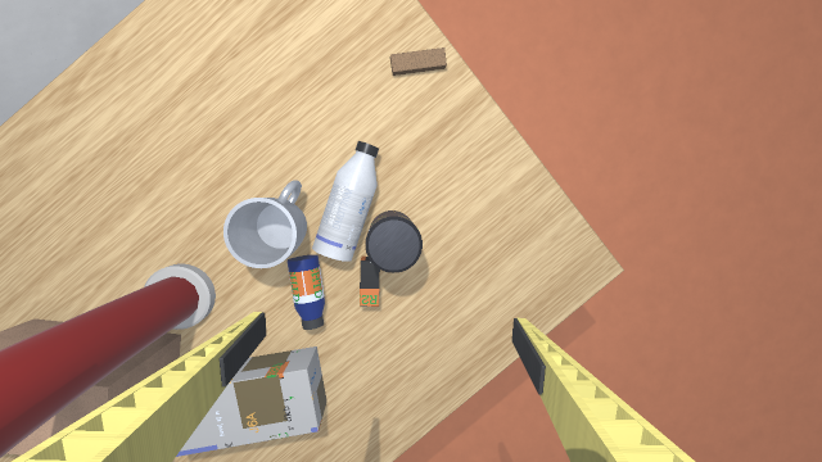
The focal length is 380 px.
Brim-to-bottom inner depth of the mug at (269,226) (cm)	8.7
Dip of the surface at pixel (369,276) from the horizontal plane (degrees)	0
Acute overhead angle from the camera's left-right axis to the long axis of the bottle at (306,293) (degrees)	83
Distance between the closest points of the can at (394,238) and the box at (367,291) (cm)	0.6
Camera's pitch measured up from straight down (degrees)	8
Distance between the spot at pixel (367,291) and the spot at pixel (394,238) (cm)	13.0
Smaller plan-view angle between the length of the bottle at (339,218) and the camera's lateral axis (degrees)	71
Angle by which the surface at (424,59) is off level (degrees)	1
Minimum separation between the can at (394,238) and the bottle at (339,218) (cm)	0.9
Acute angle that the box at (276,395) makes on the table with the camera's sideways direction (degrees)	8
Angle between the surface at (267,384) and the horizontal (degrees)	1
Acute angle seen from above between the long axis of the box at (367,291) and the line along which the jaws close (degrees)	89
